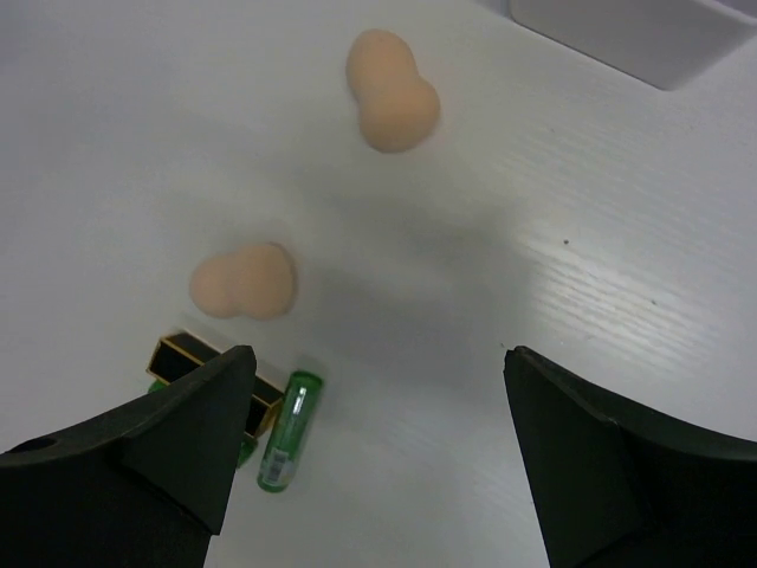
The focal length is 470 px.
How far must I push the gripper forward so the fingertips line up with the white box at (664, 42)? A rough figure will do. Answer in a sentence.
The forward offset of the white box at (664, 42) from the gripper's fingertips along the gripper's pointing direction is 11 cm.

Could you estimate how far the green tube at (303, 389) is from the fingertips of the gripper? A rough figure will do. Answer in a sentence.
The separation between the fingertips and the green tube at (303, 389) measures 11 cm.

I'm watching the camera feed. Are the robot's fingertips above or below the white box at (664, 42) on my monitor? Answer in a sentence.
The robot's fingertips appear below the white box at (664, 42) in the shot.

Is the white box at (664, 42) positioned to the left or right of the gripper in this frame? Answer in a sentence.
Measured against the claw, the white box at (664, 42) lies right.

